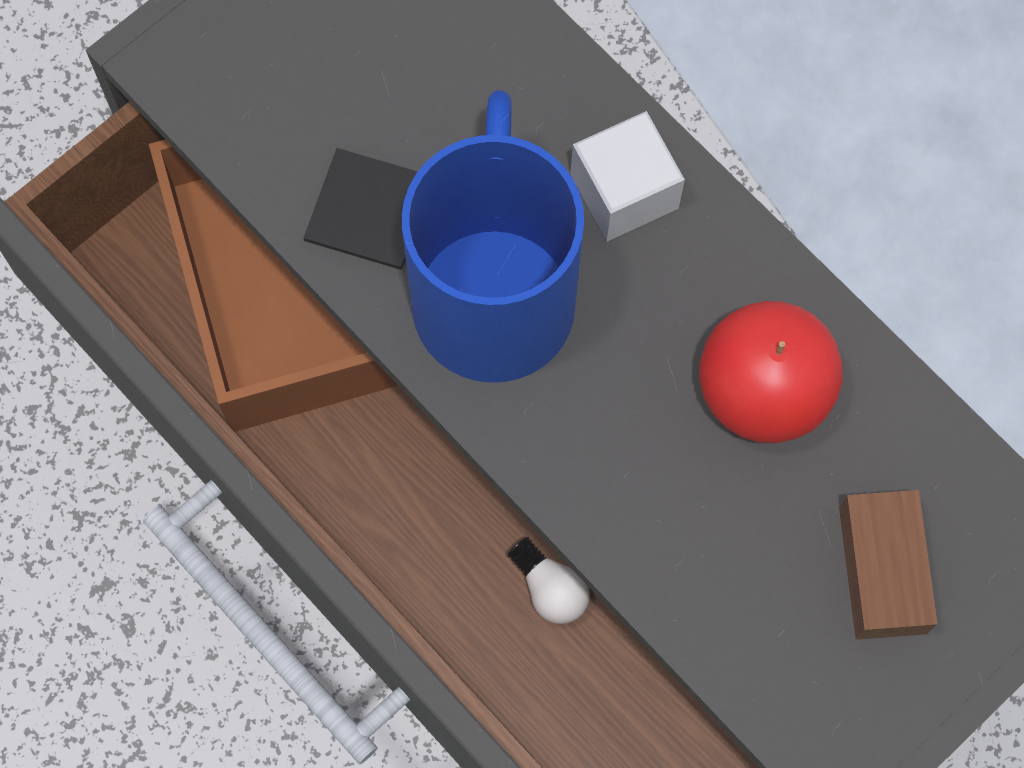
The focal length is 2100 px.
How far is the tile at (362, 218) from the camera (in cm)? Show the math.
Real span ≈ 4.5 cm
Endpoints: (352, 254), (380, 161)
Span in pixels = √((380 − 352)² + (254 − 161)²) = 97 px
Depth = focal length × real span / span in pixels = 2100 × 4.5 / 97 = 97.4 cm
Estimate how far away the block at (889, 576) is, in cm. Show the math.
Real span ≈ 6.0 cm
Endpoints: (879, 493), (897, 636)
Span in pixels = √((897 − 879)² + (636 − 493)²) = 144 px
Depth = focal length × real span / span in pixels = 2100 × 6.0 / 144 = 87.5 cm
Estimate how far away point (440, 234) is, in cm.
90.9
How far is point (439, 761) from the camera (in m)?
1.09
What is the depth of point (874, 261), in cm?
197.6
